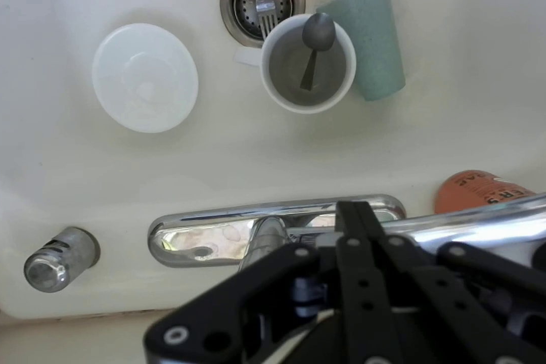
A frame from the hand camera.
The breadth of the white saucer is about 13.7 centimeters.
The drain sits 51.1 centimeters from the camera.
Comparing the blue-green cup with the faucet, the nearer to the camera is the faucet.
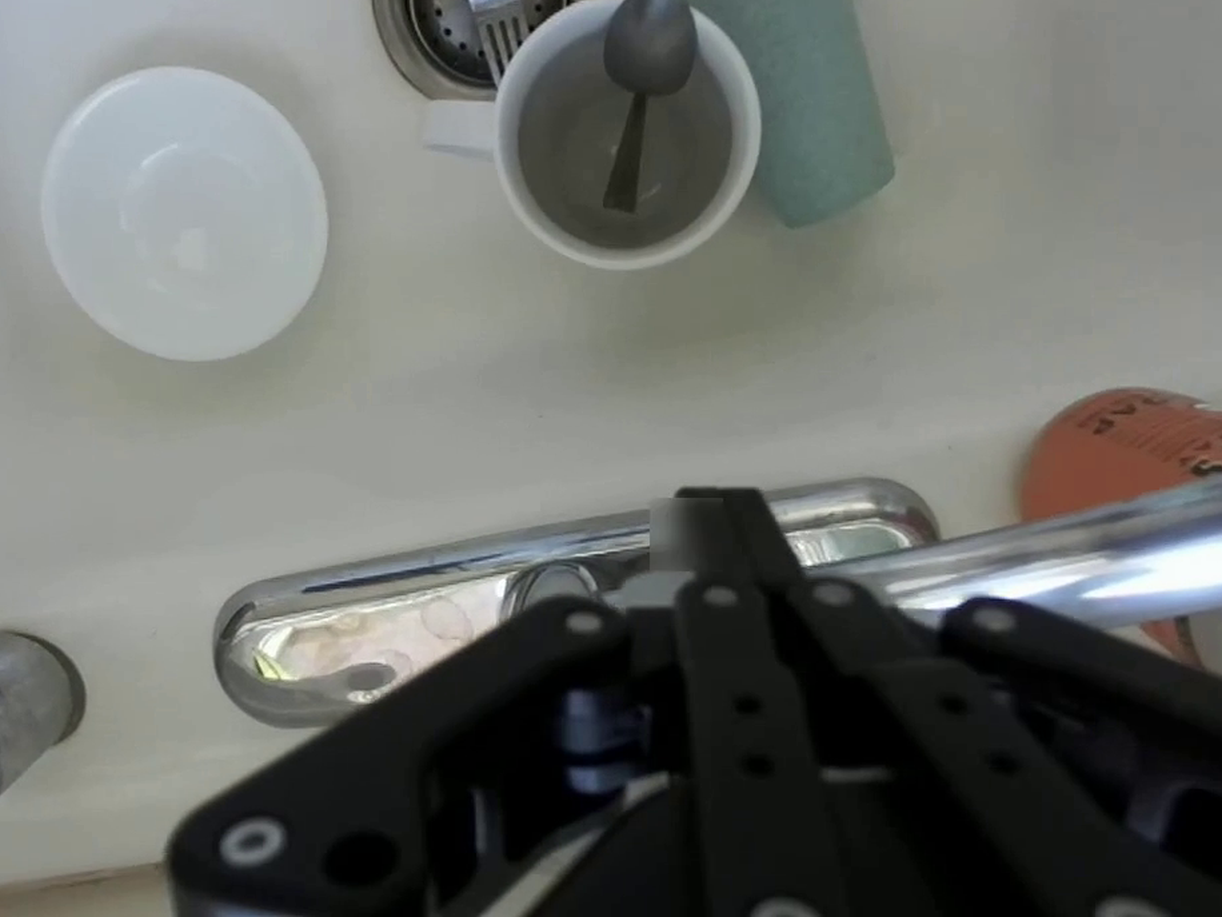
The breadth of the saucer is about 14.0 centimeters.
The green cup sits 42.3 centimeters from the camera.
Comparing the chrome base plate with the saucer, the nearer to the camera is the chrome base plate.
